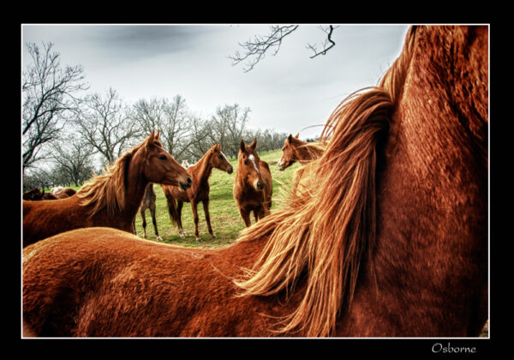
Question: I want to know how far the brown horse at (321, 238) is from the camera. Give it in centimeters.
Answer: 87.6 cm

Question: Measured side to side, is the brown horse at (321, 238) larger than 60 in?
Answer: nope

